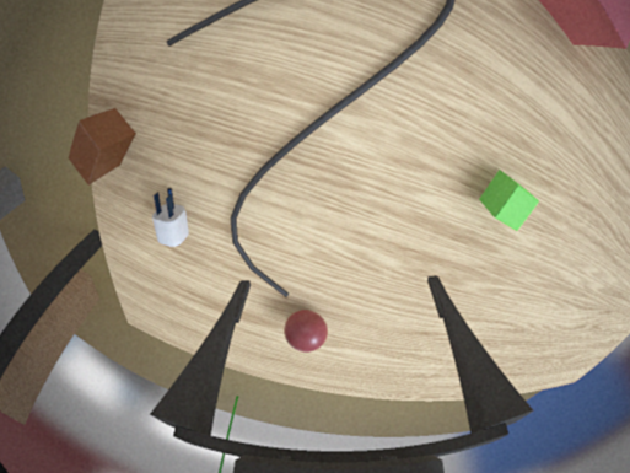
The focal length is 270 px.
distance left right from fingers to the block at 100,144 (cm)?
Roughly 17 centimetres to the left for the block at 100,144.
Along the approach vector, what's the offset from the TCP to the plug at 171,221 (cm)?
The plug at 171,221 is 4 centimetres ahead.
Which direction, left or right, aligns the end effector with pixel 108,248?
My answer: left.
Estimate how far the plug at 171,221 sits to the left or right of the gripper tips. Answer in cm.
About 13 centimetres to the left.
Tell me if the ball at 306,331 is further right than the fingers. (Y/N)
N.
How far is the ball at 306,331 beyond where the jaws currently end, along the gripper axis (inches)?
Looks like 1 inch.
